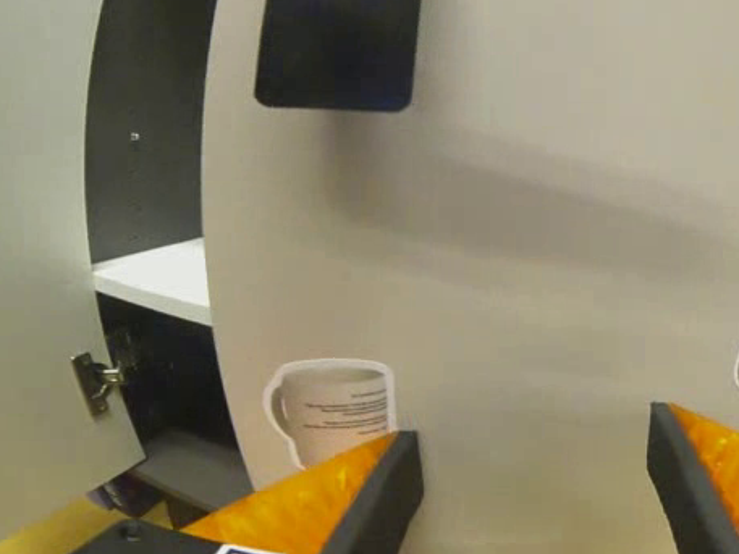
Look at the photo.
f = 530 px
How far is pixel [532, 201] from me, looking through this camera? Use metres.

0.148

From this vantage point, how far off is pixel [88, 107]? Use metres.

0.348

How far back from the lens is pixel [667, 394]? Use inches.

6.5

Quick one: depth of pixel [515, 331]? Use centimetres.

16.1

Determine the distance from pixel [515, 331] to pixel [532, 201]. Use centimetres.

4.9

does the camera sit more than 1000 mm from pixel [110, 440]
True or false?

False.

